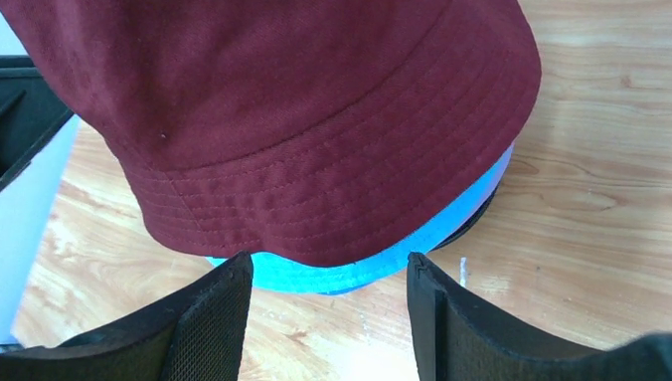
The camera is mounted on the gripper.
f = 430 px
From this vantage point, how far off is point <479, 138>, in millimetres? Looks like 161 mm.
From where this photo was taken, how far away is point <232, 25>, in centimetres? It's 12.7 cm away.
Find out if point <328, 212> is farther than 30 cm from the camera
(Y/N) N.
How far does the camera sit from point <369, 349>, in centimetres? Close to 33.0 cm.
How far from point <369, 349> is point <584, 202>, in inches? Close to 7.4 in.
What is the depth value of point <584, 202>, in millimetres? Depth: 268 mm.
